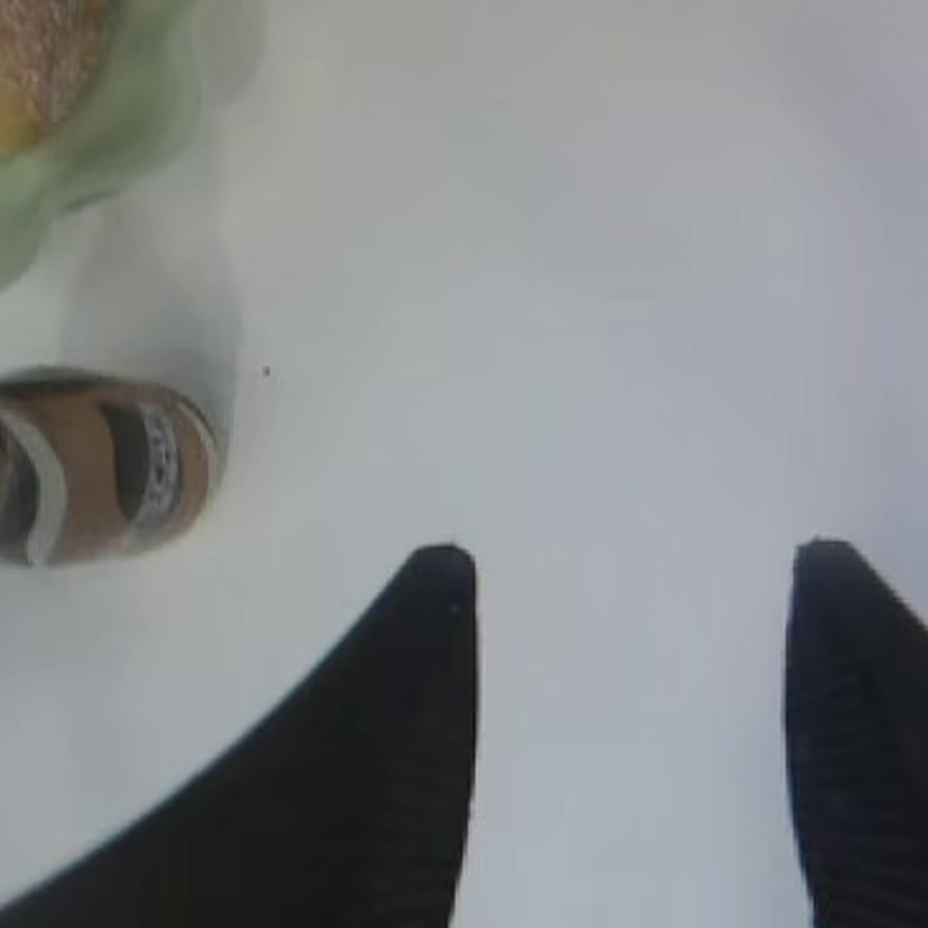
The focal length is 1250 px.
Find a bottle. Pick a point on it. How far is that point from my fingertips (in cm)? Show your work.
Where the fingertips would meet: at (632, 634), depth: about 12.0 cm
Bottle: at (52, 466), depth: about 31.2 cm
Forward = object depth - fingertip depth = 31.2 - 12.0 = 19.2 cm
Right of the fingertips: about -14.0 cm
Down from the fingertips: about 0.8 cm
Total distance = sqrt(forward^2 + right^2 + down^2) = sqrt(19.2^2 + (-14.0)^2 + 0.8^2) = 23.8 cm
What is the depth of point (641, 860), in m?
0.401
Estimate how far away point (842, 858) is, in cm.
9.9
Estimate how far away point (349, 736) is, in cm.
8.4
